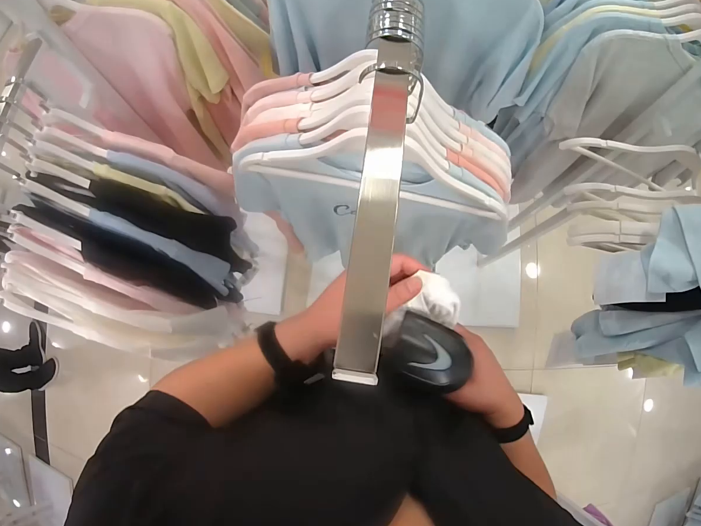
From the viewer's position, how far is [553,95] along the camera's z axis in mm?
505

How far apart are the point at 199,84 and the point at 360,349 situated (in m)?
0.538

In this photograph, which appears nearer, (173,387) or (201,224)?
(173,387)

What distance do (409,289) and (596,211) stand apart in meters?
0.348

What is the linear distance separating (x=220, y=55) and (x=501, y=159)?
44.2 centimetres

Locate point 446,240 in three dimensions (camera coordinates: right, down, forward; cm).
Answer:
(16.4, -3.9, 60.3)

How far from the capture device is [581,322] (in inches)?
18.87

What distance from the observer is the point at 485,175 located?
438 mm

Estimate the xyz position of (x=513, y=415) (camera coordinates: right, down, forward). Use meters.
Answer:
(0.198, 0.182, 0.376)

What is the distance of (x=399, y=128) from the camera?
23.3 cm

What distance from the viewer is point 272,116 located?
1.501 feet

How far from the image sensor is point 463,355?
1.187ft

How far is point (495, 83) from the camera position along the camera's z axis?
0.499m

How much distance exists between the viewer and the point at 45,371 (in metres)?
1.299

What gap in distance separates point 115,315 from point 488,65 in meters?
0.663

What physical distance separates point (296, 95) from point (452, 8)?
0.248m

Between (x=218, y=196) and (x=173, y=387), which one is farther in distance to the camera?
(x=218, y=196)

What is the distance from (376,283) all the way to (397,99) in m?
0.133

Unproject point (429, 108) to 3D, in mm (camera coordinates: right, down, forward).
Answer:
(91, -175, 377)

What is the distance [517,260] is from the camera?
4.855 ft
